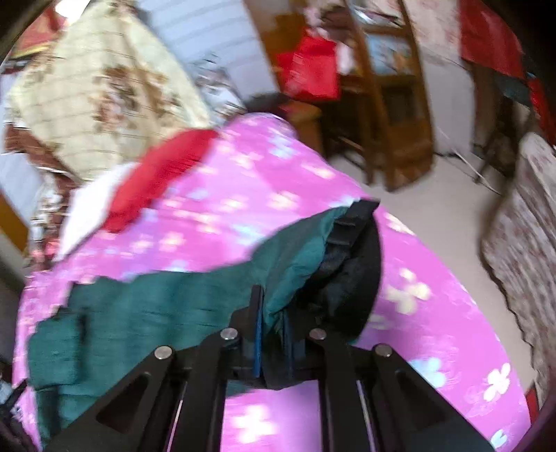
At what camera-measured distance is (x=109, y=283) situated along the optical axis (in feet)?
0.898

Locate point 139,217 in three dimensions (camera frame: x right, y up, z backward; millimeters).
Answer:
(-315, 50, -453)

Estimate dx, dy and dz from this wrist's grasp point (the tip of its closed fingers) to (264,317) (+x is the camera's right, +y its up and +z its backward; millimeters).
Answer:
(-3, -1, 35)

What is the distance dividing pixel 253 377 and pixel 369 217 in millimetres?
91

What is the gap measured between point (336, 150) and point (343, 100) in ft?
0.901

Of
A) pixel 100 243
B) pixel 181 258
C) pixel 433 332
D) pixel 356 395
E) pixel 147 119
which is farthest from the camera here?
pixel 147 119

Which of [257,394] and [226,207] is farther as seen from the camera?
[226,207]

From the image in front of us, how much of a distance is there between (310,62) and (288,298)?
2.925 feet

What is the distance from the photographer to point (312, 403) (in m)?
0.138

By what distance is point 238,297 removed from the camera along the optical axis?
0.656 feet

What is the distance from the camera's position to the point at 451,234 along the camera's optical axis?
0.558 m

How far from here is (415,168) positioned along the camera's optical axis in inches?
28.63

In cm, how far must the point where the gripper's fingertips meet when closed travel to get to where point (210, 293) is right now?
10.1

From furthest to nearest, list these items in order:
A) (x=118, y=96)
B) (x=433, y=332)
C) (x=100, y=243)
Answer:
(x=118, y=96) > (x=100, y=243) > (x=433, y=332)

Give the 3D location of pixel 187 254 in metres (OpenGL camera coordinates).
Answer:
(-0.124, -0.026, -0.309)

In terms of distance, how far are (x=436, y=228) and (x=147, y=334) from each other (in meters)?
0.857

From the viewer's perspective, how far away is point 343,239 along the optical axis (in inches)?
3.89

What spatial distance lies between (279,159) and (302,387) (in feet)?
1.206

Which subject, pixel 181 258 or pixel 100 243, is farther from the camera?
pixel 100 243

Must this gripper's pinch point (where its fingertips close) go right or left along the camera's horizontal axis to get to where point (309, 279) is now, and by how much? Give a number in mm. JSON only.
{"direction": "right", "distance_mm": 18}

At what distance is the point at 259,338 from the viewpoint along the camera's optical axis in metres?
0.078

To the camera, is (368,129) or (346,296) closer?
(346,296)

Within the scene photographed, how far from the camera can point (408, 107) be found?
67.4 centimetres

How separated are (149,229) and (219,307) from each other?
0.298 meters

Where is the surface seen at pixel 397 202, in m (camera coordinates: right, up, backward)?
(0.514, 0.141, -0.733)

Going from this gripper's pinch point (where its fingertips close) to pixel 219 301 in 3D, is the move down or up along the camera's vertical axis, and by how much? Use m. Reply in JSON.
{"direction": "down", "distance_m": 0.027}

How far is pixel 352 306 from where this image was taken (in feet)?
0.316
